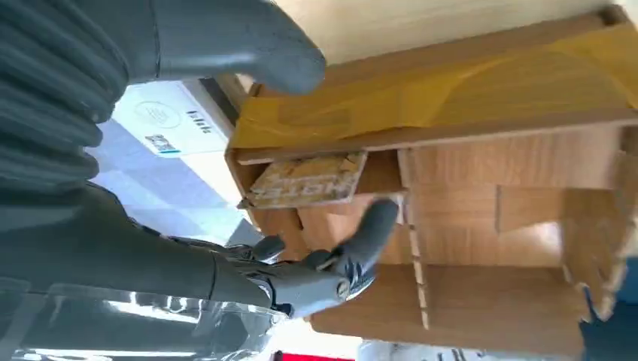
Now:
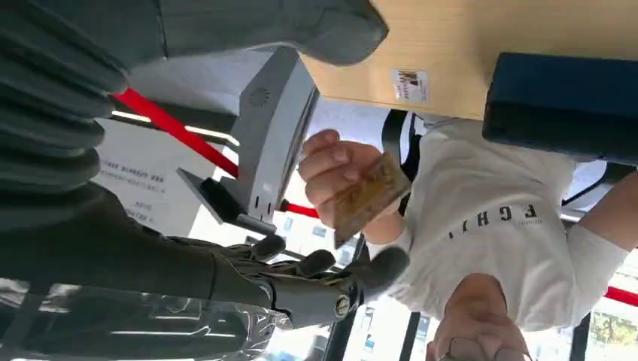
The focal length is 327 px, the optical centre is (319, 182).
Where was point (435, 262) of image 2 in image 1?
out of view
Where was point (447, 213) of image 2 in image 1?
out of view
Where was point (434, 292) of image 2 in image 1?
out of view
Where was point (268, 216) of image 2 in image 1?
out of view
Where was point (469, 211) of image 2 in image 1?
out of view
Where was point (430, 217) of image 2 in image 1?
out of view
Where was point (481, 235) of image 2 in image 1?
out of view
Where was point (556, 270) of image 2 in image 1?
out of view
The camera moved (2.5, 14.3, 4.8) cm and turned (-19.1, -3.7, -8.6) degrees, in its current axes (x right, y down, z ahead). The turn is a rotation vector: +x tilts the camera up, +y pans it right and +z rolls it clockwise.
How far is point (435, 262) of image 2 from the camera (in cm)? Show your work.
Match in image 1: out of view, so can't triangulate
Depth: about 76.7 cm
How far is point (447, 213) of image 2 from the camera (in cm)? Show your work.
Match in image 1: out of view, so can't triangulate
Depth: about 76.6 cm
